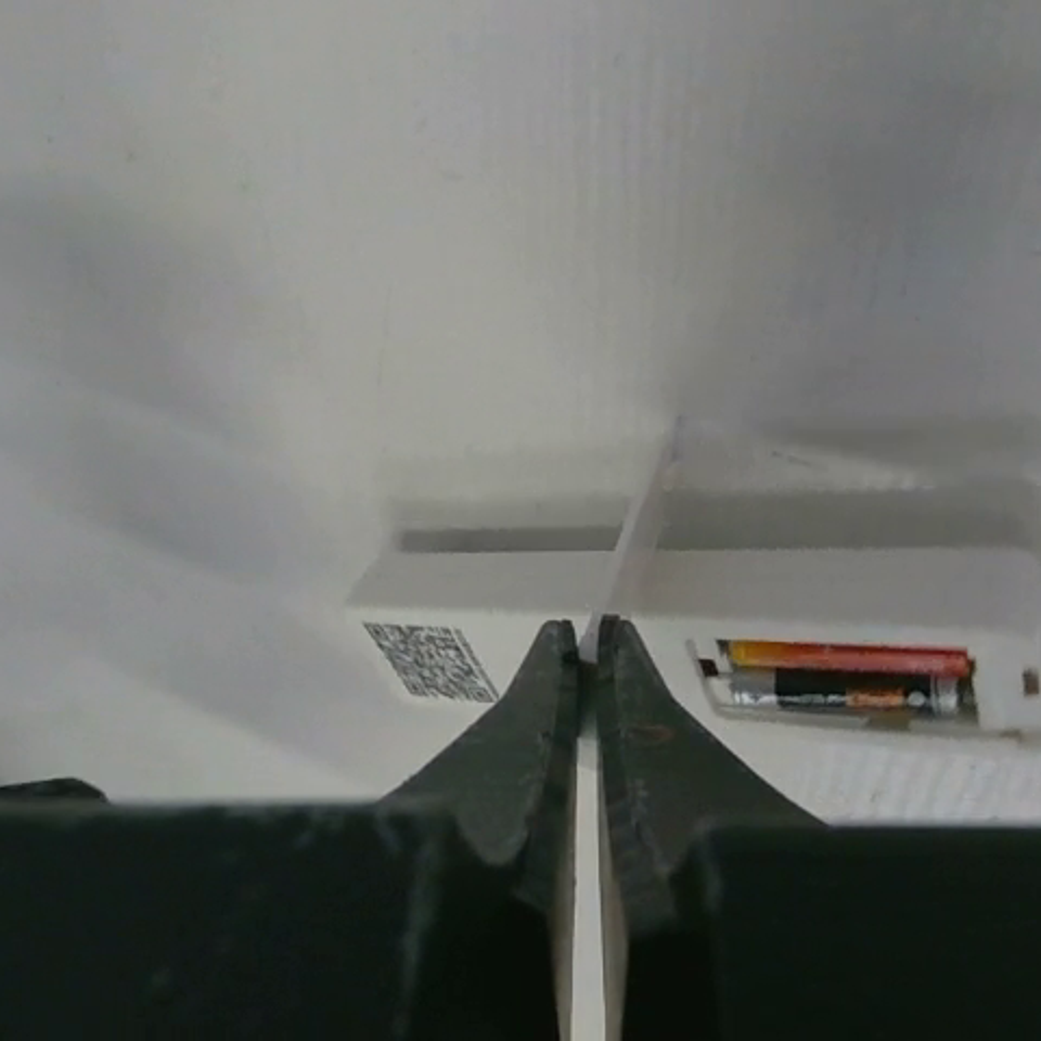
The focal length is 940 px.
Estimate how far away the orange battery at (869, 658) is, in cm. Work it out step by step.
Actual size: about 4.2 cm
Edge pixels: (727, 651), (969, 664)
Apparent size = sqrt((969 - 727)^2 + (664 - 651)^2) = 242 px
Distance from the camera = focal length * actual size / apparent size = 940 * 4.2 / 242 = 16.3 cm
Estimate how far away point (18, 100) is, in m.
0.23
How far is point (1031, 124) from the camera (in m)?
0.14
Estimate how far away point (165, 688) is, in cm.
32.3
